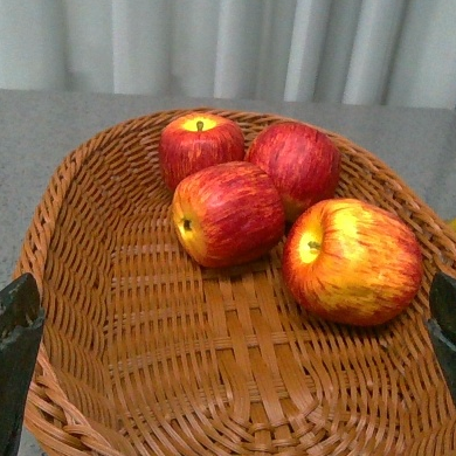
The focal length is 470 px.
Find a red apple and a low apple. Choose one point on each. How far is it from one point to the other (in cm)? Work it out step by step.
Red apple: pixel (352, 268), depth: about 23.3 cm
Low apple: pixel (199, 140), depth: about 33.7 cm
Offset in the image plane: about 10.3 cm
Depth offset = 33.7 - 23.3 = 10.4 cm
Distance = sqrt(offset in the image plane^2 + depth offset^2) = sqrt(10.3^2 + 10.4^2) = 14.6 cm
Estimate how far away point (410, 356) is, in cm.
24.1
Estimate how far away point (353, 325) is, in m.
0.269
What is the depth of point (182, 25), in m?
0.632
